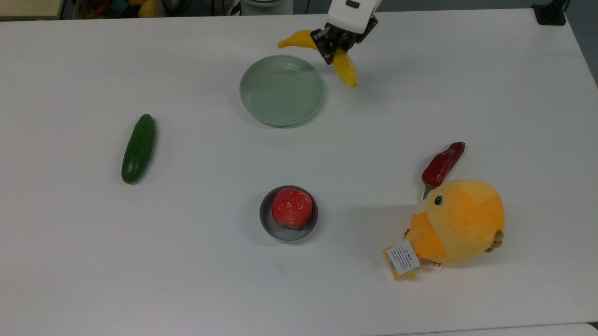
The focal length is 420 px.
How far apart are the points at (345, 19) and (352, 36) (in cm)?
15.0
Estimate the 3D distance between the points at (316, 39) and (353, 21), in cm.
12.8
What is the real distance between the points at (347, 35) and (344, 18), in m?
0.150
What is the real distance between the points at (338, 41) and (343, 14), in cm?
13.8
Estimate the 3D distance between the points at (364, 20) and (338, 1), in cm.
5.0
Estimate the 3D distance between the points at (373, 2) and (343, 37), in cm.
12.9
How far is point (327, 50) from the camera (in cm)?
80.3
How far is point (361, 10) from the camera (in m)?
0.637
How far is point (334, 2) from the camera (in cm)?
63.8
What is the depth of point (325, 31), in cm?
74.9
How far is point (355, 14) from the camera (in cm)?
63.6
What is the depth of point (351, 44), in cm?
81.7
